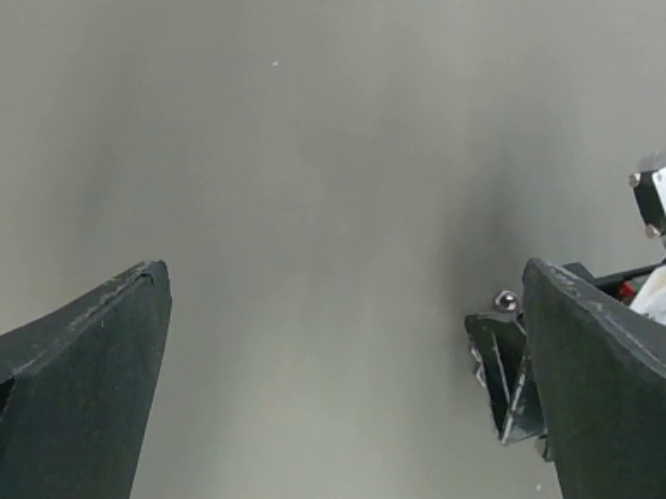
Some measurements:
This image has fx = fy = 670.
* **the spot at (x=587, y=458) camera range:** 11 centimetres
* **the spot at (x=391, y=154) distance from viewpoint:** 39 centimetres
* **the spot at (x=42, y=7) camera distance:** 35 centimetres
* **point-to-point distance the spot at (x=42, y=7)–the spot at (x=351, y=410):** 27 centimetres
* **lens-to-spot at (x=164, y=167) distance:** 36 centimetres
